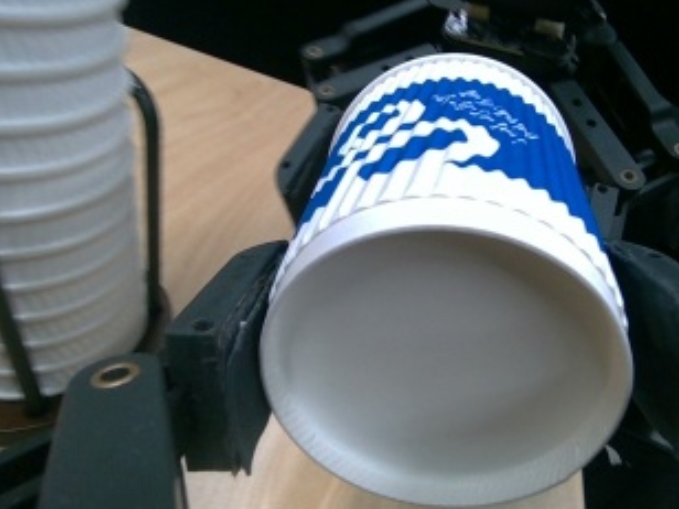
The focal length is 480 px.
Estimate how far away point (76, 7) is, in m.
0.128
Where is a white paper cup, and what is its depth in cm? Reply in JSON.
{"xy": [448, 358], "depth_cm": 7.4}
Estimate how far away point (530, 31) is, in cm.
16.6
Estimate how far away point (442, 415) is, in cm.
7.8
